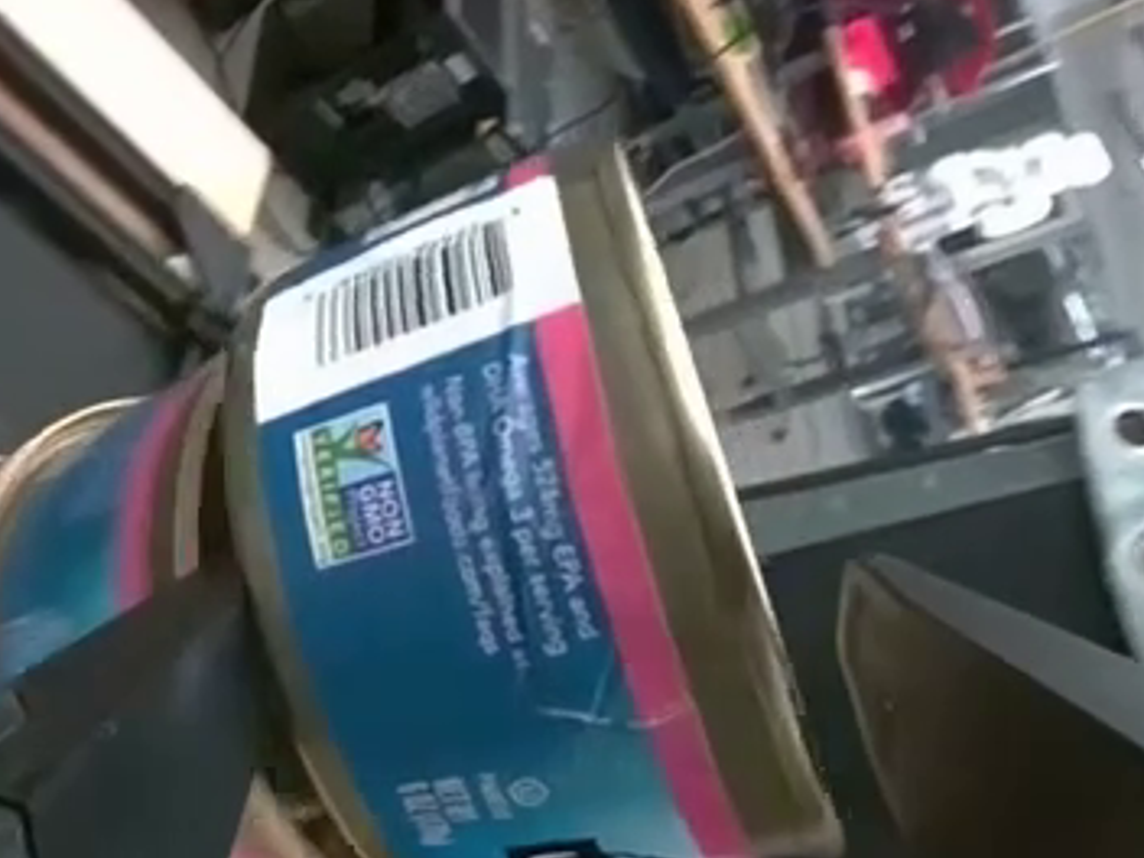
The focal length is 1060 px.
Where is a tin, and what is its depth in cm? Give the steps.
Location: (528, 645)
Edges: (268, 640), (729, 494)
Size in the image = √((729 - 268)² + (640 - 494)²) = 484 px
True size ≈ 4.3 cm
Depth = focal length × true size / size in the image = 1060 × 4.3 / 484 = 9.4 cm
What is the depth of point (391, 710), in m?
0.10
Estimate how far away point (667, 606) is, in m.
0.09
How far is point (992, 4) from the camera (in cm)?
390.3
